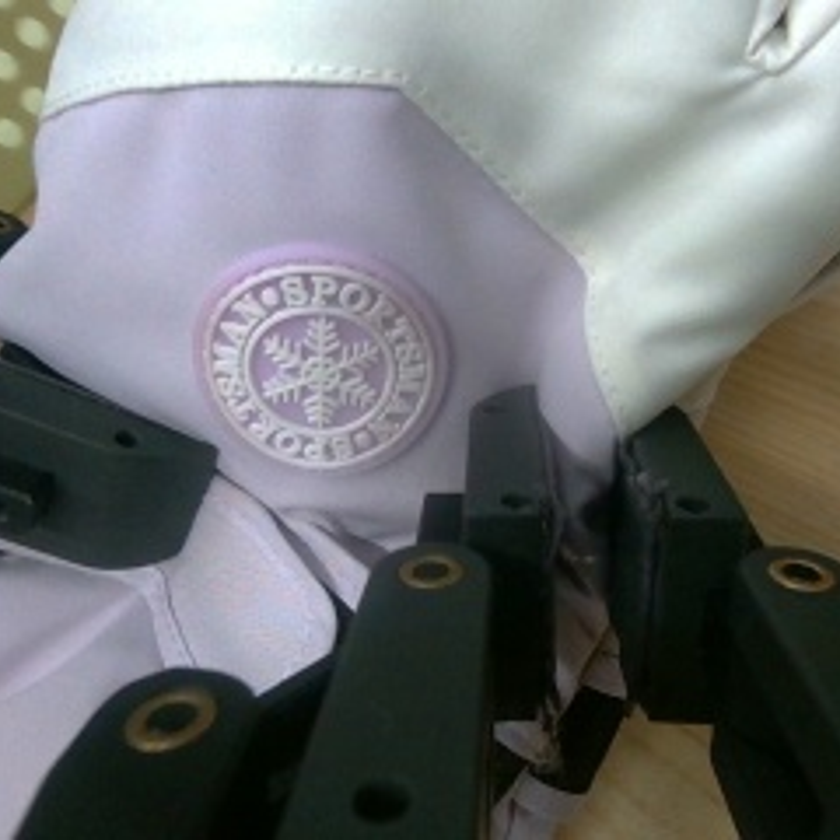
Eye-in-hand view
Before I do anything, I need to know how wide the round snowflake badge @ x=320, y=341 is. (Unit: cm) A rough figure will do.
Probably around 3 centimeters.
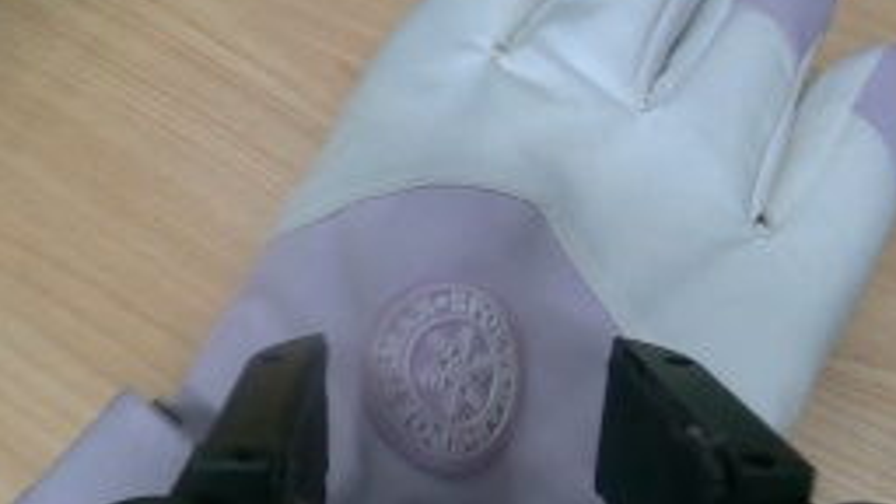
Before I do anything, I need to know how wide the round badge @ x=446, y=358 is. (Unit: cm) A rough figure will do.
Probably around 2 centimeters.
